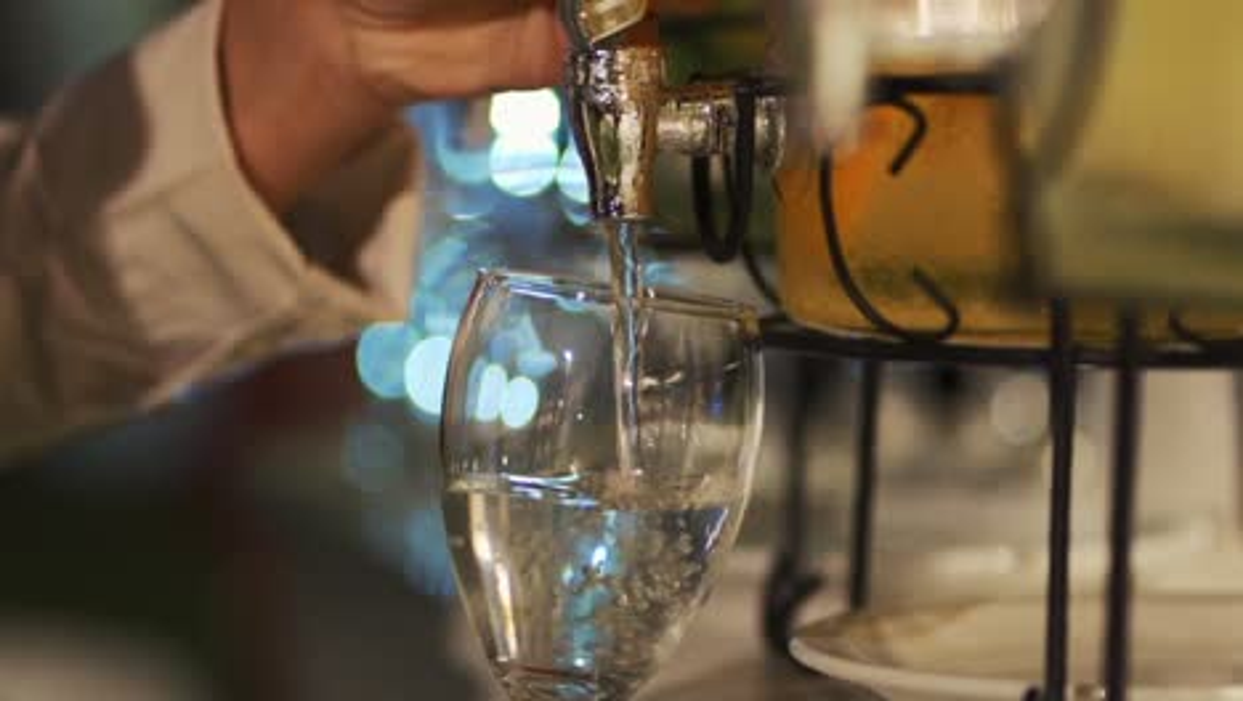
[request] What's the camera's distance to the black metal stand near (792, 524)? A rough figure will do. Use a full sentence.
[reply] Along the camera's viewing axis, the black metal stand near (792, 524) is 34 inches out.
